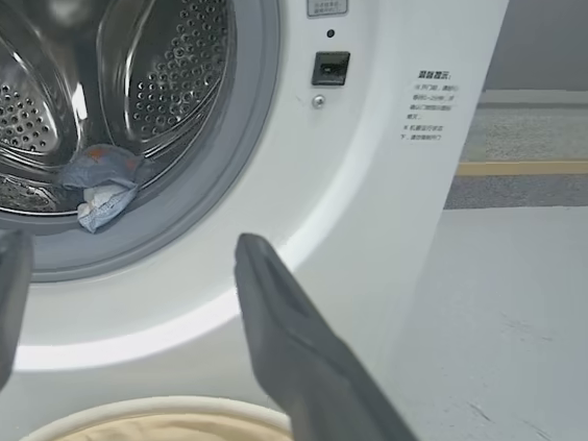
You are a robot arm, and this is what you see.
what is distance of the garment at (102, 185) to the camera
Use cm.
Estimated at 41.7 cm.
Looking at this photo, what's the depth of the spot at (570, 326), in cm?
That's 99.9 cm.
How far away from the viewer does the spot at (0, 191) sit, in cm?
Roughly 40.3 cm.
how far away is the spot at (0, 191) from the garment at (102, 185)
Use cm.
Roughly 9.4 cm in a straight line.
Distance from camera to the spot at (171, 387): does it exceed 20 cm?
Yes.
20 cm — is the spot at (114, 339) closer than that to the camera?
No.
